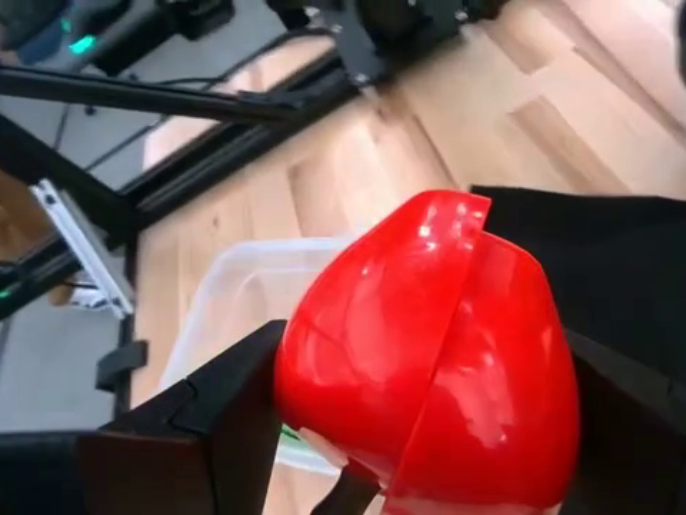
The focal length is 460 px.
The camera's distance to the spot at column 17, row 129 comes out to 44.5 cm.
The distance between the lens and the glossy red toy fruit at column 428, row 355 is 6.4 cm.
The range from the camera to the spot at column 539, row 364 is 6.5 cm.
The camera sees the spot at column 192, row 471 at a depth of 5.7 cm.
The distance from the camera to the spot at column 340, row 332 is 6.8 cm.
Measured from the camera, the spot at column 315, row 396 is 6.7 cm away.
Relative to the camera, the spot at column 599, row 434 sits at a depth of 7.8 cm.
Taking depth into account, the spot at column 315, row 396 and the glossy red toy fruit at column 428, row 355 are 1.7 cm apart.
